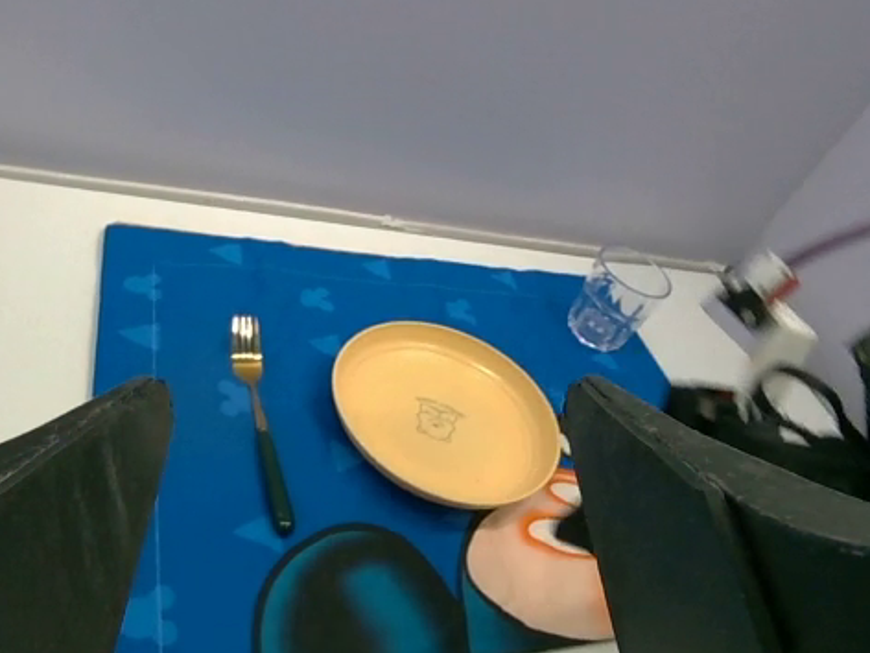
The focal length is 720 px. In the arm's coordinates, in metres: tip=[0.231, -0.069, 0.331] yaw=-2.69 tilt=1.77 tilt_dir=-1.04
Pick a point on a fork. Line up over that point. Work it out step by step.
Fork: at (258, 443)
Going straight down, the gripper lands: below the picture
Offset right in the picture ≈ 0.009 m
Offset up in the picture ≈ 0.240 m
Picture right, in the arm's axes = (cos(yaw), sin(yaw)) = (cos(-2.69), sin(-2.69)) = (-0.900, -0.436)
Picture up, in the arm's axes = (-sin(yaw), cos(yaw)) = (0.436, -0.900)
Move = offset right × picture right + offset up × picture up = 0.009 × (-0.900, -0.436) + 0.240 × (0.436, -0.900) = (0.097, -0.220) m
New position = tip + move = (0.231, -0.069) + (0.097, -0.220) = (0.328, -0.289) m
Length of the move = √(0.097² + (-0.220)²) = 0.240 m
Lined up before moving (within 0.02 m)? 0.240 ≥ 0.02, so no
